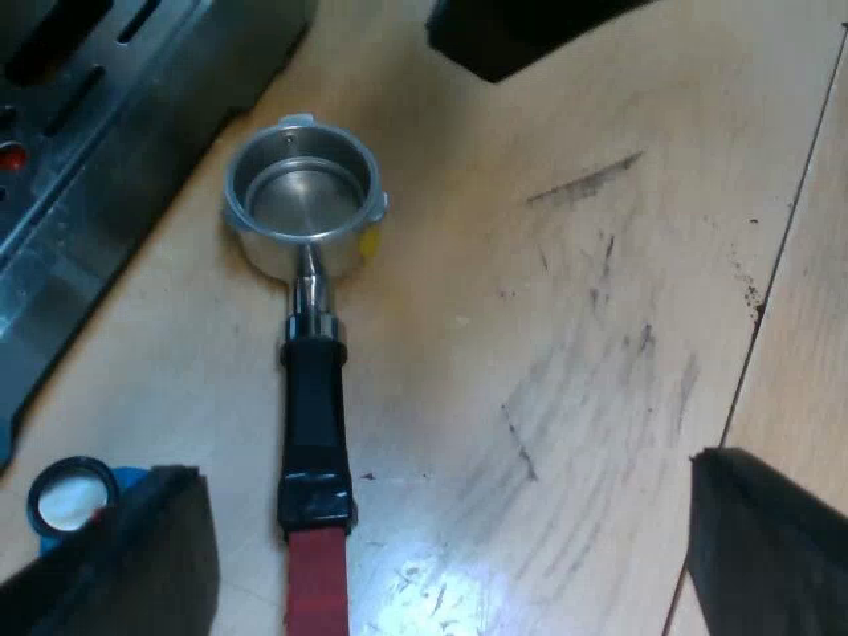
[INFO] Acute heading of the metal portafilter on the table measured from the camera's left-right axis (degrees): 88
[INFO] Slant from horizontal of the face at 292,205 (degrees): 6
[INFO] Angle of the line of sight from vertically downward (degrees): 27
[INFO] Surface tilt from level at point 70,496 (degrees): 2
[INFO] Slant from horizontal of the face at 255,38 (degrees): 78
